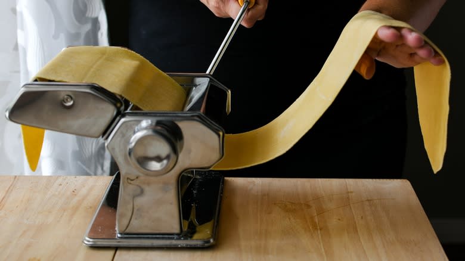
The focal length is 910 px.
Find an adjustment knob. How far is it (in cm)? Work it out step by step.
Pixel: (154, 147)
Edge pixels: (144, 173), (164, 123)
Size in the image = sqrt((164 - 144)**2 + (173 - 123)**2) = 54 px
Physical size ~ 4.9 cm
Distance from the camera = focal length * physical size / size in the image = 910 * 4.9 / 54 = 82.6 cm
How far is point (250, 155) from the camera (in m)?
0.922
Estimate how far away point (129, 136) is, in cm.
83.0
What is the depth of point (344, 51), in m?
0.858
